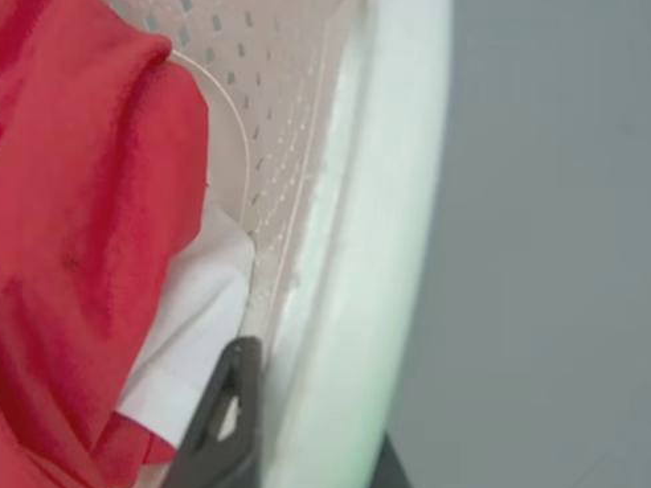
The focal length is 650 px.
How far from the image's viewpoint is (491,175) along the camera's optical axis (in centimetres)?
47.9

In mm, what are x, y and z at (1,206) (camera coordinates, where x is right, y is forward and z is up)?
(-93, 185, 11)

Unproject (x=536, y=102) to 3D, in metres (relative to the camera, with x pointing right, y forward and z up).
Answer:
(0.148, 0.495, 0.099)

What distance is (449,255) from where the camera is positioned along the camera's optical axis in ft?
1.514

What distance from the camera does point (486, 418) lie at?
0.433 metres

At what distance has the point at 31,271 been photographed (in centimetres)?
18.4

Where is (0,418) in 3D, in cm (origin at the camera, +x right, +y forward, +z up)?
(-8.9, 17.1, -4.8)

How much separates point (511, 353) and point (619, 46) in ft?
0.793

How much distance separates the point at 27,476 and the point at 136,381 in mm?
43

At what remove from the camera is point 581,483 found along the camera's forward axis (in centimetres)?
42.8

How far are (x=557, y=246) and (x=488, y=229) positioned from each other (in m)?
0.049

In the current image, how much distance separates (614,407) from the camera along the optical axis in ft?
1.457

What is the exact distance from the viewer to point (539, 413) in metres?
0.437

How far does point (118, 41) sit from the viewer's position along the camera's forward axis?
208 mm

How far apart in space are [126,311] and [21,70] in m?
0.083

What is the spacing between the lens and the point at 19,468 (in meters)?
0.169
